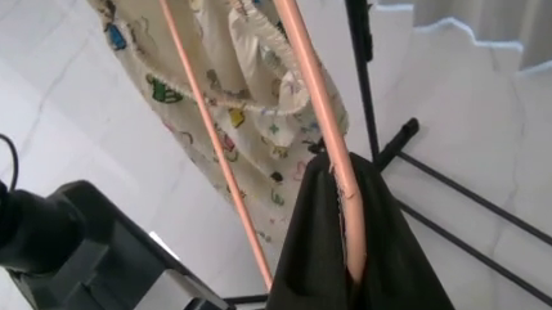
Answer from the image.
Which is farther out, the point at (548, 232) or the point at (457, 40)?
(1) the point at (548, 232) (2) the point at (457, 40)
Answer: 2
Tell me if the point at (153, 161) is beyond 2 feet from the camera.
(1) Yes (2) No
Answer: 1
I wonder if the point at (40, 305) is further away from the camera than the point at (525, 260).
(1) Yes (2) No
Answer: 2
What distance is the point at (457, 14) from the camera at?
(1) 5 feet (2) 10 feet
Answer: 1
Tell me how far into the scene the point at (44, 125) sits, measured from the camera.
(1) 12 feet (2) 26 feet (3) 55 feet (4) 6 feet
Answer: 4
